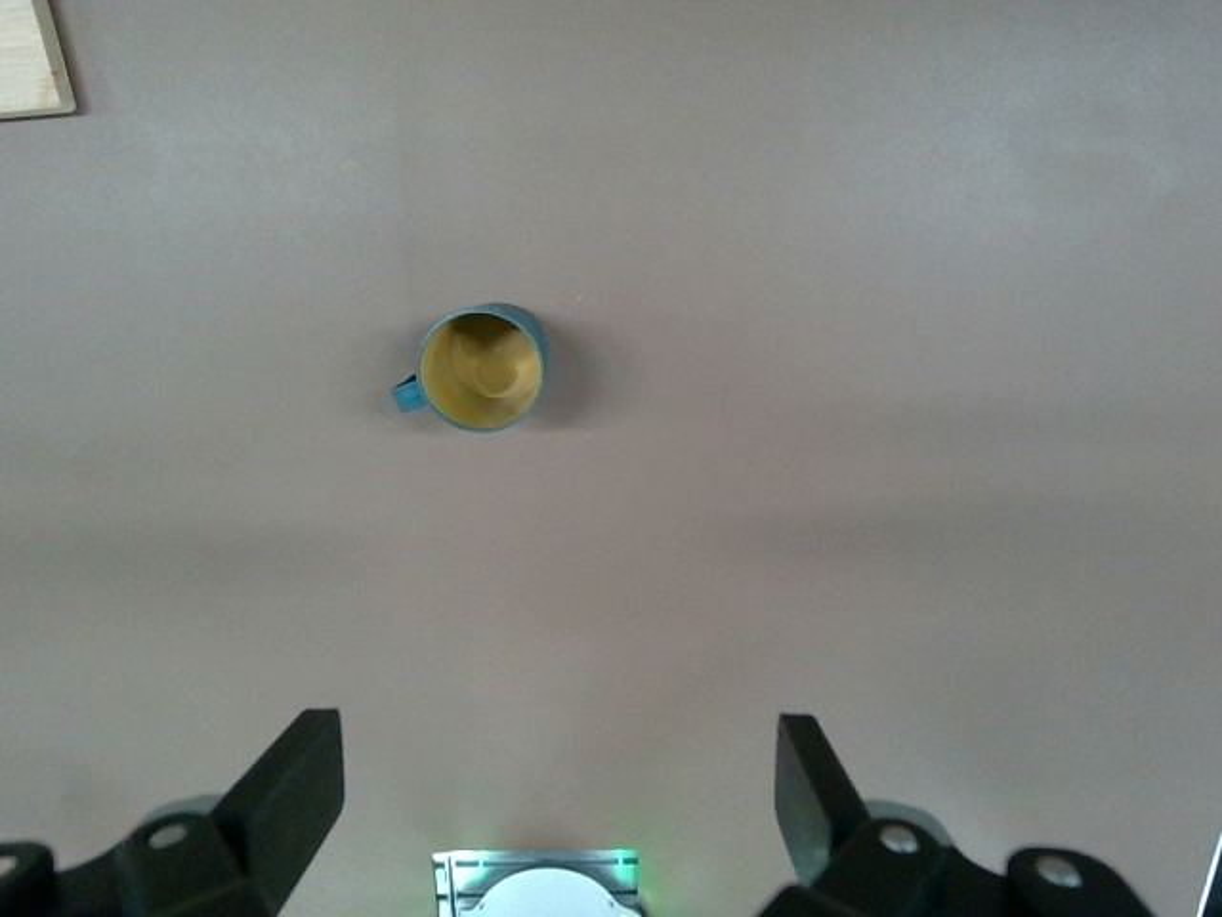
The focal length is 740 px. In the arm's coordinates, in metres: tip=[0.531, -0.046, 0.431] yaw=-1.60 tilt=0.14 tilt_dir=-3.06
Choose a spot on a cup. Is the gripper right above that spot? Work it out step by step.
Cup: at (482, 363)
Spot straight below the gripper: (588, 398)
Gap right in the picture ~ -0.083 m
Gap up in the picture ~ 0.029 m
Picture right, in the arm's axes = (cos(yaw), sin(yaw)) = (cos(-1.60), sin(-1.60)) = (-0.029, -1.000)
Picture up, in the arm's axes = (-sin(yaw), cos(yaw)) = (1.000, -0.029)
Move = gap right * picture right + gap up * picture up = -0.083 * (-0.029, -1.000) + 0.029 * (1.000, -0.029) = (0.031, 0.082) m
Target = tip + move = (0.531, -0.046) + (0.031, 0.082) = (0.562, 0.036) m
Distance to move = sqrt(0.031**2 + 0.082**2) = 0.088 m
Lined up (within 0.02 m)? 0.088 >= 0.02, so no
